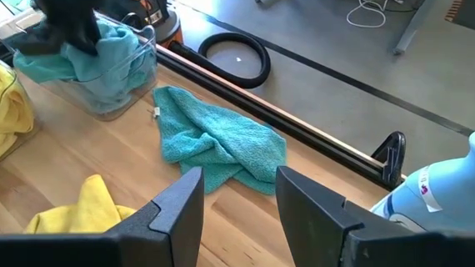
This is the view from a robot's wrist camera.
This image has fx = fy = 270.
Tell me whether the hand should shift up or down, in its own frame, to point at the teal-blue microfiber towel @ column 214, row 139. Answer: down
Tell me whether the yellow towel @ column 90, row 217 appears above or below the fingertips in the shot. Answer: below
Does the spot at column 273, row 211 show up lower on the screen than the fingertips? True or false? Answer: true
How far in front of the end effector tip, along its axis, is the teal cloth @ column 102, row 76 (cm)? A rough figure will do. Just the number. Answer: 32
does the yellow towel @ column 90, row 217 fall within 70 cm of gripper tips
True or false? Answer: true
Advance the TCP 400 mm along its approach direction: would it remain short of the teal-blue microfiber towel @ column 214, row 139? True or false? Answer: false
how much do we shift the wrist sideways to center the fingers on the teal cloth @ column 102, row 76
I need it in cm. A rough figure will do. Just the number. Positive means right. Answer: -19
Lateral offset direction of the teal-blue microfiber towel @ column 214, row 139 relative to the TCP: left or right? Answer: left
